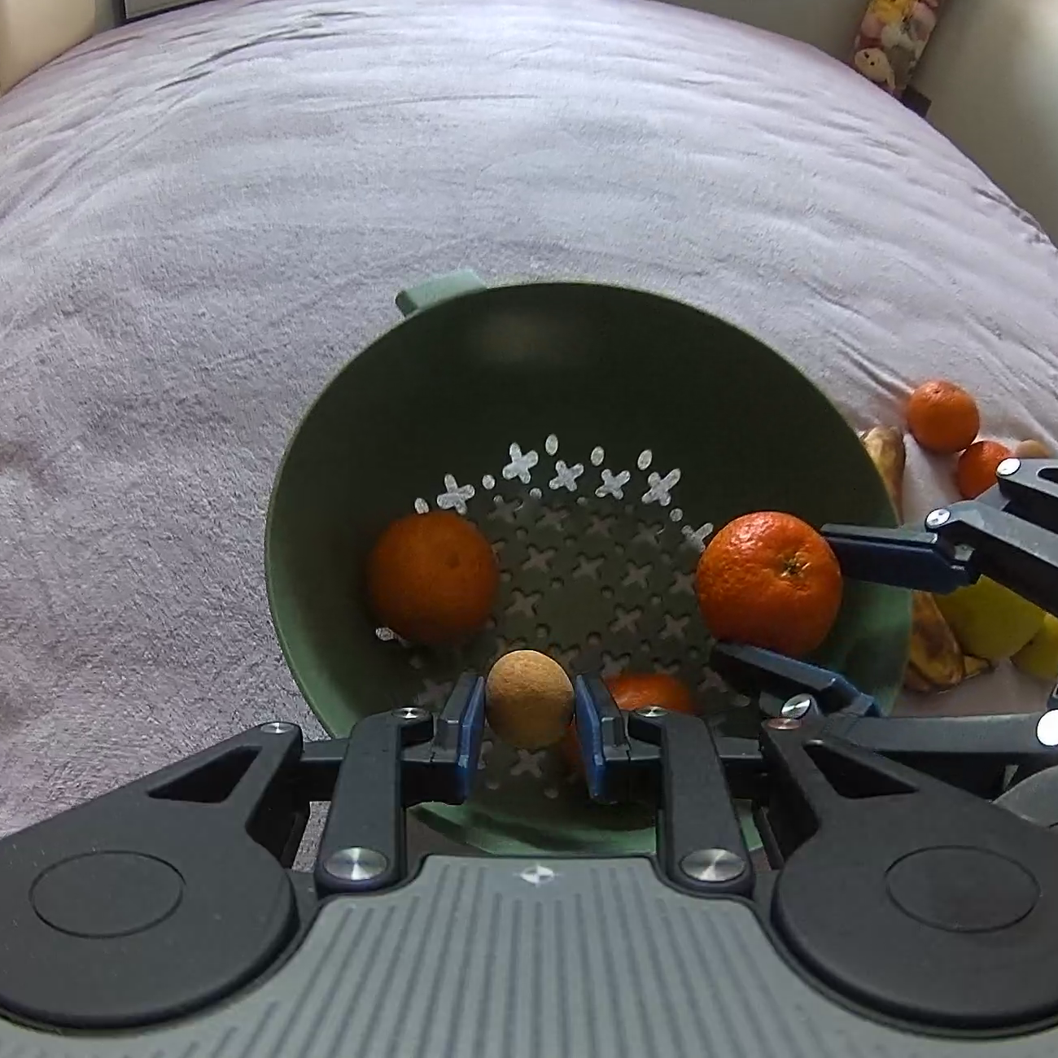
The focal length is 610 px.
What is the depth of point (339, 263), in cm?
32.1
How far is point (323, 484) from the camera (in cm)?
17.9
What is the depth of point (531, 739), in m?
0.147
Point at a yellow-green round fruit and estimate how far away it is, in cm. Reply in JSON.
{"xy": [991, 622], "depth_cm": 22.3}
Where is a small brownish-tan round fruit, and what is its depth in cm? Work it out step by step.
Position in the image: (531, 692)
Edge pixels: (529, 650), (529, 749)
Size in pixels = 749 - 650 = 99 px
Physical size ~ 2.5 cm
Depth = focal length * physical size / size in pixels = 610 * 2.5 / 99 = 15.4 cm
